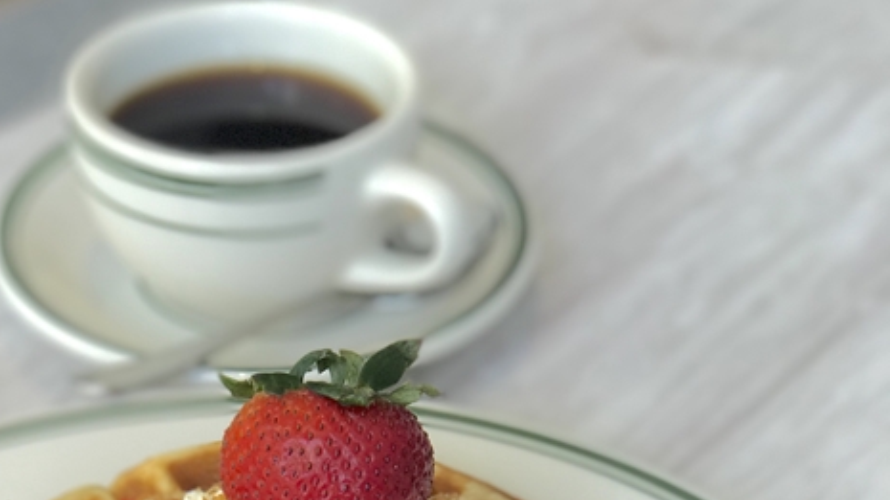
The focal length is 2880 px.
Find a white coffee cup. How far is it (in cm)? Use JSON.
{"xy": [263, 192], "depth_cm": 76.0}
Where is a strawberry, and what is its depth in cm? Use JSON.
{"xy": [326, 468], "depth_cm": 61.0}
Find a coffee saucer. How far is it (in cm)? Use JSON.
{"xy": [138, 324], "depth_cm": 80.5}
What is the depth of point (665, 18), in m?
0.99
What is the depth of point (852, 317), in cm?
83.1
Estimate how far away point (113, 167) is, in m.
0.78
